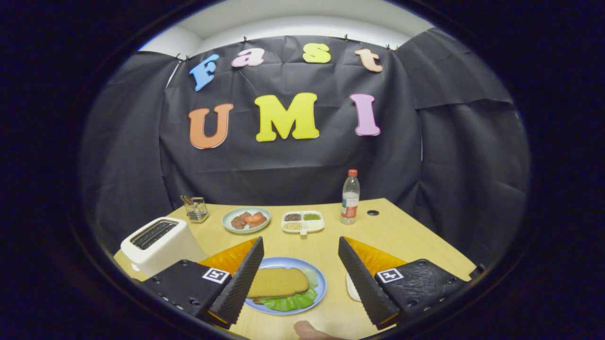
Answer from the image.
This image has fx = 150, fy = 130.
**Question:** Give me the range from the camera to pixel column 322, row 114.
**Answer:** approximately 81.0 cm

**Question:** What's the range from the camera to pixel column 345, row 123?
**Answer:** approximately 81.6 cm

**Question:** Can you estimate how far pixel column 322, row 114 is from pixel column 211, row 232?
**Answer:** approximately 86.0 cm

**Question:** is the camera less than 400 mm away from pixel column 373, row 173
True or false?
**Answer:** false

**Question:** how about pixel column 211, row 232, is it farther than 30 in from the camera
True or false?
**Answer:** false

